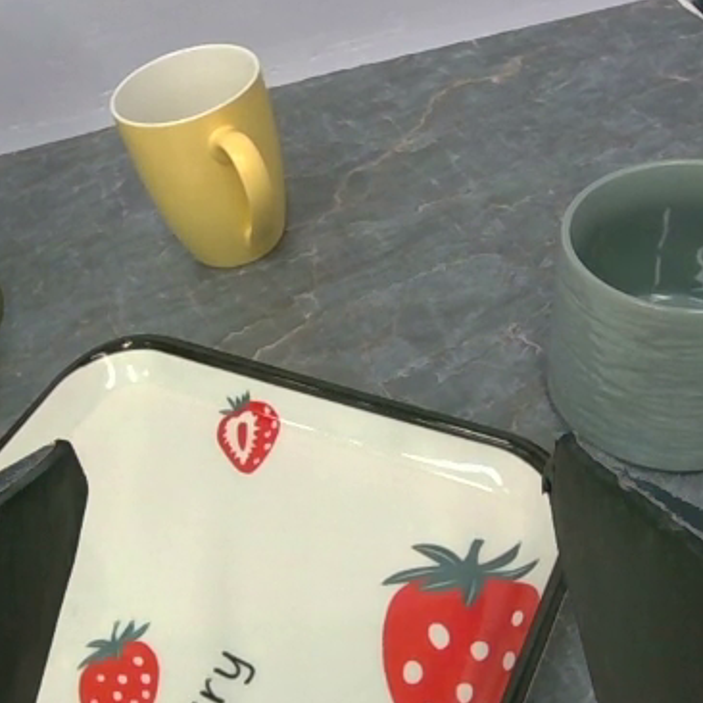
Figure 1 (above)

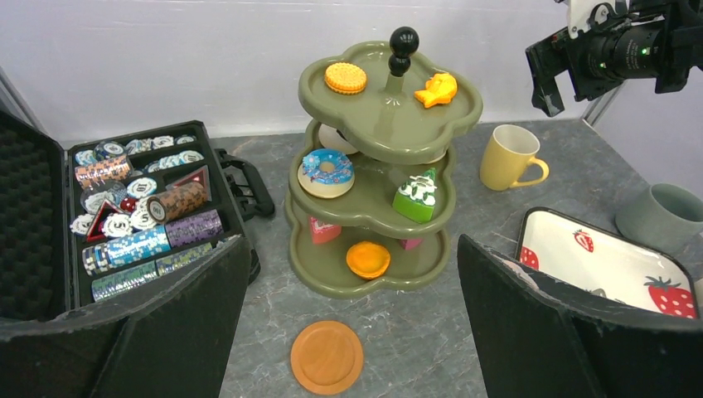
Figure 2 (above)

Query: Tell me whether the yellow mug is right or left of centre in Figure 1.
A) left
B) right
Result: A
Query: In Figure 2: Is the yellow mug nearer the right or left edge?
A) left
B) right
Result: B
